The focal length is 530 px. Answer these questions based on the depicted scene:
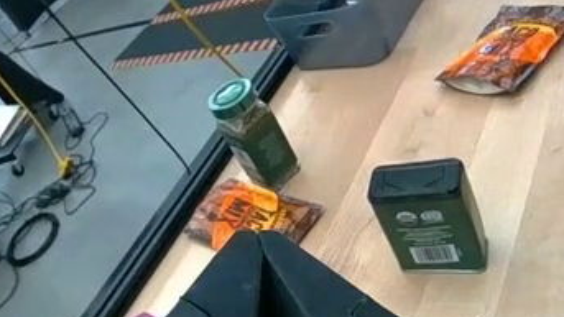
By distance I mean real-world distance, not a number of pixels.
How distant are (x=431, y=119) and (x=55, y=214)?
7.536ft

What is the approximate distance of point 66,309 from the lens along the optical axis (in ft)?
6.219

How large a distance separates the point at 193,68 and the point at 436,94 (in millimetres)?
2543

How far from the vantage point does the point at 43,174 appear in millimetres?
2779

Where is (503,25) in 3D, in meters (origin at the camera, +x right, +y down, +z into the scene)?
(0.214, -0.131, 0.563)

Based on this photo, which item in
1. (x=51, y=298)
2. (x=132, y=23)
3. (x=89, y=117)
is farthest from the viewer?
(x=132, y=23)

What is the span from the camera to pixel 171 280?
0.496m

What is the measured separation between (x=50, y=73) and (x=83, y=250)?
2.432m

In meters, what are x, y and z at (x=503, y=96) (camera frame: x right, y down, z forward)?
(0.192, -0.055, 0.505)

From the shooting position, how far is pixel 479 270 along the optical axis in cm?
38.6

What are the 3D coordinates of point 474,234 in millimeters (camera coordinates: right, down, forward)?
(121, 49, 363)

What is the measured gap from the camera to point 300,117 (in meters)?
0.610

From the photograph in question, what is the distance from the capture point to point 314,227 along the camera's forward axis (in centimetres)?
47.7

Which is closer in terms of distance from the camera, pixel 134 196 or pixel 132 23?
pixel 134 196

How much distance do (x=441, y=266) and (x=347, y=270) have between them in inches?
2.80

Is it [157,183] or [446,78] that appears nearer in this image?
[446,78]

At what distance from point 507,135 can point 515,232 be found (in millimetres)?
101

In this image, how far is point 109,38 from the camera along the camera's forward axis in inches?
158.54

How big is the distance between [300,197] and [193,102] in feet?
7.304

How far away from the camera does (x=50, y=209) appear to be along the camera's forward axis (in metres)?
2.501

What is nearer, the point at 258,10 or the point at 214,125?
the point at 214,125

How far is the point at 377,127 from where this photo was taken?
544 mm

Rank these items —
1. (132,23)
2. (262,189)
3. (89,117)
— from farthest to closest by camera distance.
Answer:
(132,23) > (89,117) > (262,189)
